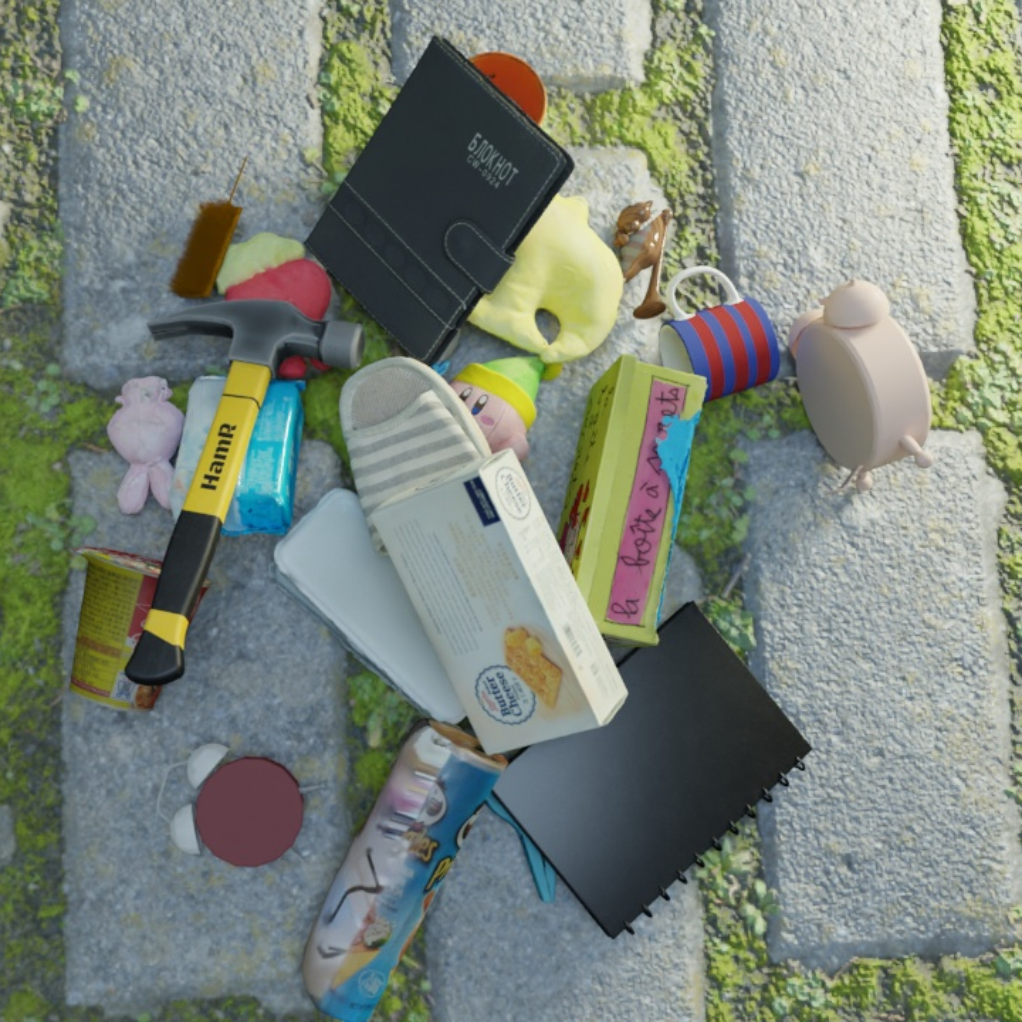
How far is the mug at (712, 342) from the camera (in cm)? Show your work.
Endpoints: (709, 266), (709, 402)
Real size ≈ 11.4 cm
Apparent size = 402 - 266 = 136 px
Focal length ≈ 1300 px
Distance from the camera = focal length · real size / apparent size = 1300 · 11.4 / 136 = 109.0 cm
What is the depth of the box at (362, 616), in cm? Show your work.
Endpoints: (330, 491), (454, 725)
Real size ≈ 21.5 cm
Apparent size = √((454 - 330)² + (725 - 491)²) = 265 px
Distance from the camera = focal length · real size / apparent size = 1300 · 21.5 / 265 = 105.5 cm
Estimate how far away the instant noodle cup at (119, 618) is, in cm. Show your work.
Endpoints: (125, 552), (112, 707)
Real size ≈ 12.2 cm
Apparent size = √((125 - 112)² + (707 - 552)²) = 156 px
Distance from the camera = focal length · real size / apparent size = 1300 · 12.2 / 156 = 101.7 cm
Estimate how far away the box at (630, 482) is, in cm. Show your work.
Endpoints: (662, 365), (606, 641)
Real size ≈ 22.6 cm
Apparent size = √((662 - 606)² + (641 - 365)²) = 282 px
Distance from the camera = focal length · real size / apparent size = 1300 · 22.6 / 282 = 104.2 cm
